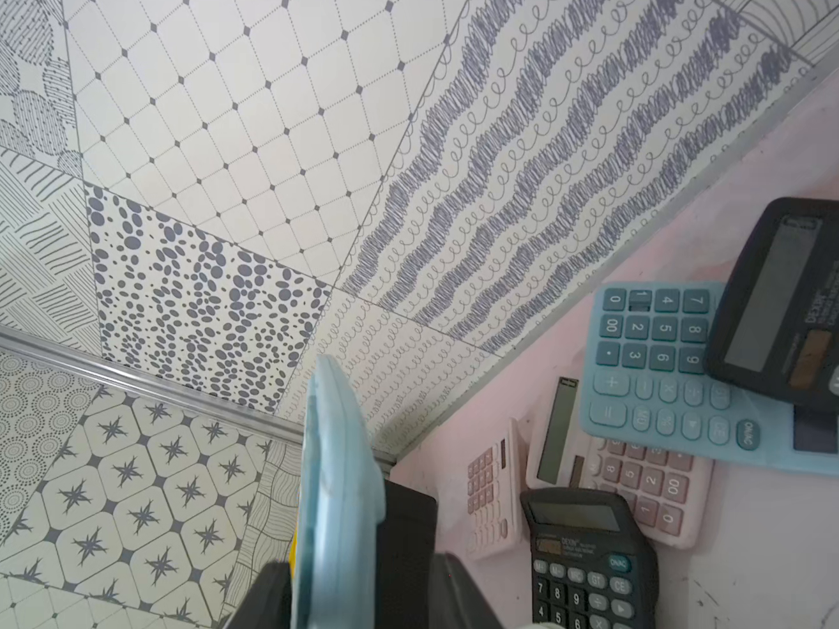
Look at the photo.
How far ahead of the fingertips, along the approach axis, is the black calculator at <594, 557>? Measure in mm. Return JSON.
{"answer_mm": 171}
Sideways move to line up with the light blue calculator at <653, 403>, please. Measure in mm. Return JSON. Count right as positive.
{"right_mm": 207}
In the photo, does the black calculator at <594, 557> appear to the left of the hand? Return JSON.
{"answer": false}
